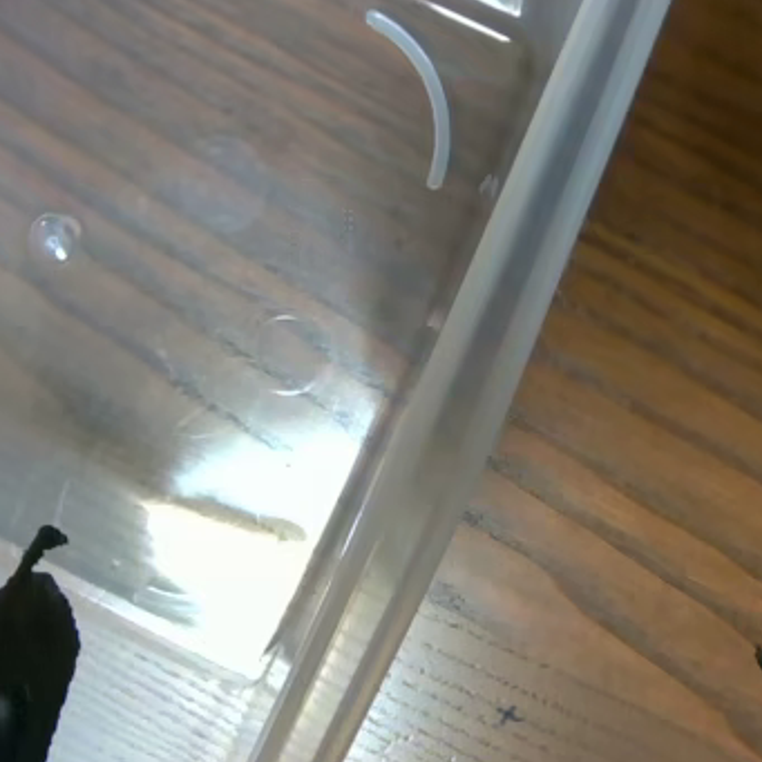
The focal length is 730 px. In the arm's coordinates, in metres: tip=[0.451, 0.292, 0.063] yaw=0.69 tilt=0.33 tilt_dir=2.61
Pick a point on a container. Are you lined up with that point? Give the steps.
Container: at (144, 215)
Going straight down, the gripper lands at: (451, 485)
Error right in the picture ≈ -0.071 m
Error up in the picture ≈ 0.060 m
Picture right, in the arm's axes = (cos(yaw), sin(yaw)) = (cos(0.69), sin(0.69)) = (0.771, 0.637)
Picture up, in the arm's axes = (-sin(yaw), cos(yaw)) = (-0.637, 0.771)
Move = error right × picture right + error up × picture up = -0.071 × (0.771, 0.637) + 0.060 × (-0.637, 0.771) = (-0.093, 0.001) m
Goal = tip + move = (0.451, 0.292) + (-0.093, 0.001) = (0.358, 0.293) m
Distance to move = √((-0.093)² + 0.001²) = 0.093 m
Lined up (within 0.02 m)? 0.093 ≥ 0.02, so no
